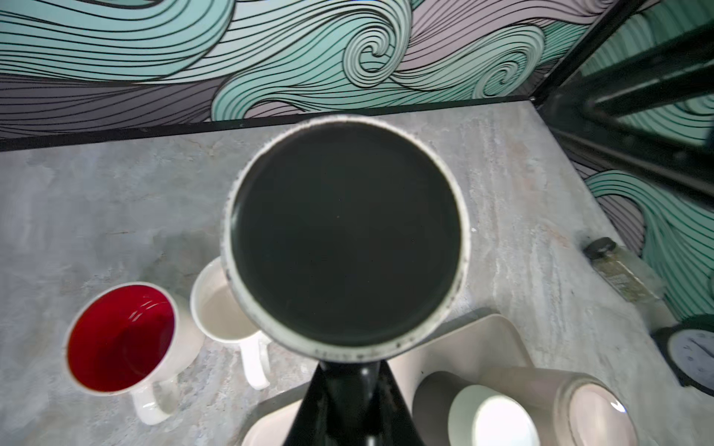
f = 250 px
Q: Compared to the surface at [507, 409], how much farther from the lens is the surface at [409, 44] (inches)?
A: 7.8 inches.
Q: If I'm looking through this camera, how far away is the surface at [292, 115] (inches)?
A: 18.2 inches.
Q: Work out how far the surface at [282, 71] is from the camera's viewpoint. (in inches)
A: 15.7 inches.
